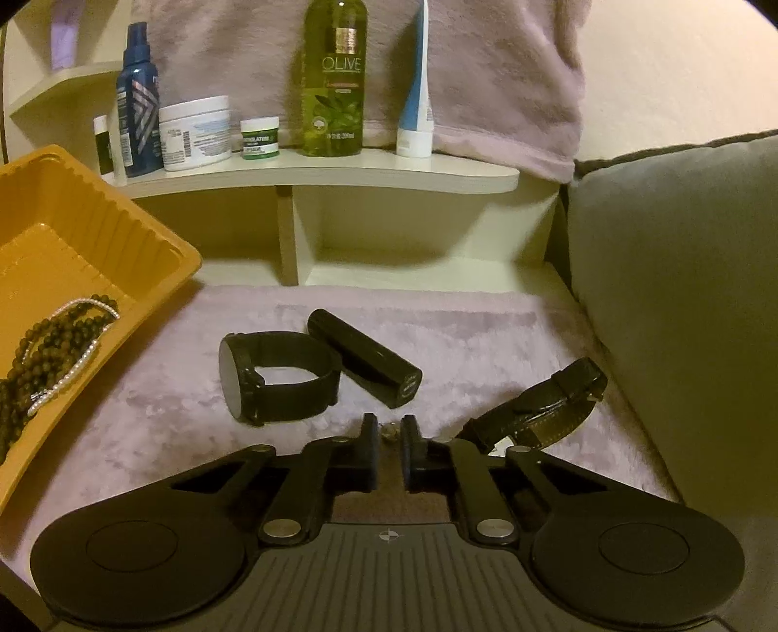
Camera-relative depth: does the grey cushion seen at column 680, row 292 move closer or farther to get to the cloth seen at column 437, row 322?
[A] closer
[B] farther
B
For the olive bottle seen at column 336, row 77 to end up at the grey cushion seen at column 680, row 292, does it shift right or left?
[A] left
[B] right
B
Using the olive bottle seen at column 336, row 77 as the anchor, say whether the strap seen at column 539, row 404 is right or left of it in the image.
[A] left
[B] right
B
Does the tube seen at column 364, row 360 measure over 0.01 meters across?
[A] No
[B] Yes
B
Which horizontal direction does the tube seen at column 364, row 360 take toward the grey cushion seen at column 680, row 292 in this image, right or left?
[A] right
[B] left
A
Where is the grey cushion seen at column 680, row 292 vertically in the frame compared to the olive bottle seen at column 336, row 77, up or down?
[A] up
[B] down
B
